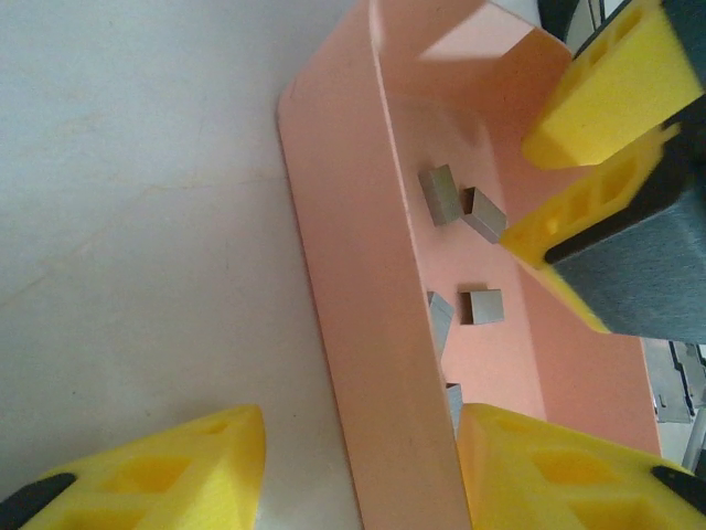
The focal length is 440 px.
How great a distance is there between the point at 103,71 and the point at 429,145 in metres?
0.109

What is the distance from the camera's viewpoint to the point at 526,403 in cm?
18.7

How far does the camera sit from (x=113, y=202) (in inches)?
3.44

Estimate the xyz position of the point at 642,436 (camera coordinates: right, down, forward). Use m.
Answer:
(0.113, 0.067, 0.168)

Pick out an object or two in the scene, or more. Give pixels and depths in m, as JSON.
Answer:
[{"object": "tabletop", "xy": [134, 221], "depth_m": 0.090}]

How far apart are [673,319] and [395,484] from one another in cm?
7.9

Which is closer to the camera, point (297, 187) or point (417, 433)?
point (417, 433)

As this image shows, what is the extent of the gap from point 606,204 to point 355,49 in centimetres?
6.5

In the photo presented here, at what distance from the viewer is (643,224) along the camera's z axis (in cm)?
8.6

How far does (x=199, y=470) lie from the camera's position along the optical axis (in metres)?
0.065

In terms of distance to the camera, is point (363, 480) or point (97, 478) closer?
point (97, 478)

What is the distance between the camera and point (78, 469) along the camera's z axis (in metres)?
0.066

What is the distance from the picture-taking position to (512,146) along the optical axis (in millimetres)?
191

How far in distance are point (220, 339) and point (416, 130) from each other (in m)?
0.103

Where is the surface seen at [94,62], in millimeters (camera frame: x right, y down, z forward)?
(-53, -42, 88)

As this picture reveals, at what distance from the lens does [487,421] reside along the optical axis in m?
0.080

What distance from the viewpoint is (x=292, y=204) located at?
0.118m

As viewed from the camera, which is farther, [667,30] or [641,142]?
[667,30]
